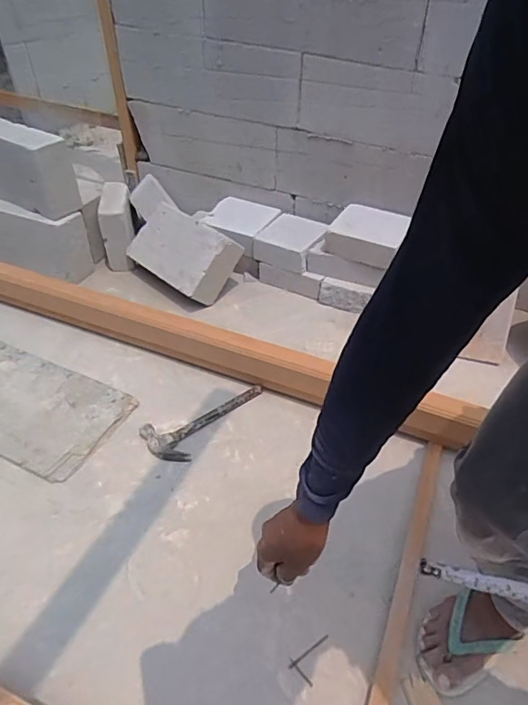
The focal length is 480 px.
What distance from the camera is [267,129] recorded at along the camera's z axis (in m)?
1.345

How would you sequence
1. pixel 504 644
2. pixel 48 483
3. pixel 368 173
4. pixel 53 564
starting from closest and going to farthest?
pixel 504 644, pixel 53 564, pixel 48 483, pixel 368 173

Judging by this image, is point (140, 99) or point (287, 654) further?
point (140, 99)

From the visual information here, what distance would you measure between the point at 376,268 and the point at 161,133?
2.623 ft

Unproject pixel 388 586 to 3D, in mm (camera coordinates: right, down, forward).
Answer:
(214, 395, 817)

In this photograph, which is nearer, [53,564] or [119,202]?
[53,564]

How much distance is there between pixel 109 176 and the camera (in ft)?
6.551

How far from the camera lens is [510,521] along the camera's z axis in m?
0.439

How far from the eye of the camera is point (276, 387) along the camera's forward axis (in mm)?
1095

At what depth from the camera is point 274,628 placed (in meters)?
0.786

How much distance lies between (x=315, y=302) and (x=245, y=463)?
0.567 meters

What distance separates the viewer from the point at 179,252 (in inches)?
52.22

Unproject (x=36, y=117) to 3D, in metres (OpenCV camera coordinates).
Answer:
(-0.833, -0.871, 1.841)

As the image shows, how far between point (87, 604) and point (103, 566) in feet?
0.200

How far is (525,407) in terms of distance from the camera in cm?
45.7

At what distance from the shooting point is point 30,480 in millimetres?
966

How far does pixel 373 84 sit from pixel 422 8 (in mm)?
187

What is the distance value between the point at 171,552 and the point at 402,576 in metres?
0.398

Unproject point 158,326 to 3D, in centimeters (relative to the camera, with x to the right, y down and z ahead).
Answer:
(-23.9, -6.2, 114.7)

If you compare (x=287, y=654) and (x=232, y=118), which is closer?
(x=287, y=654)

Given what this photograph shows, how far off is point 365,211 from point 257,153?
1.195ft

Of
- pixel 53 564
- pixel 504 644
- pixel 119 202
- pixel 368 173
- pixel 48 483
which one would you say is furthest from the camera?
pixel 119 202

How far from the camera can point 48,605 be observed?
2.674ft
